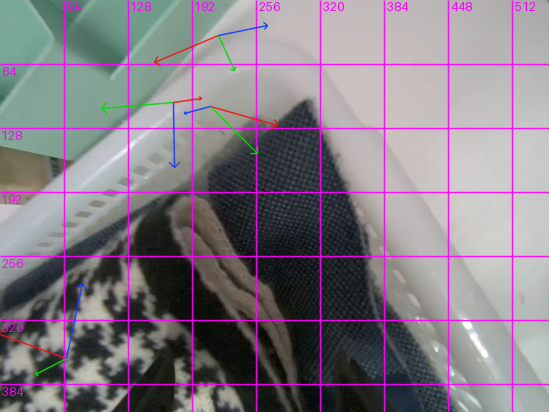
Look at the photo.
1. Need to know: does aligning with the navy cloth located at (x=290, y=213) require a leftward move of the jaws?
No.
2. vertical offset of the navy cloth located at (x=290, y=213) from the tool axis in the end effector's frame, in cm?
Up 4.0 centimetres.
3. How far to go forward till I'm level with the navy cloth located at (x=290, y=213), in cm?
3.6 centimetres.
